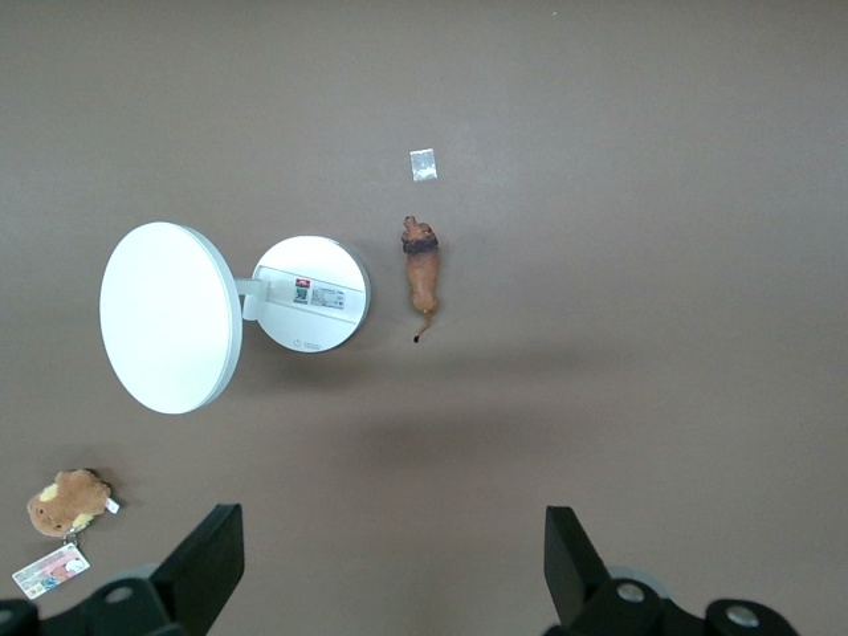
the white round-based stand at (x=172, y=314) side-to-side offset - Left: 14 cm.
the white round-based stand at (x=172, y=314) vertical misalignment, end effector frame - Up: 5 cm.
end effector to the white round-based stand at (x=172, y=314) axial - 15 cm.
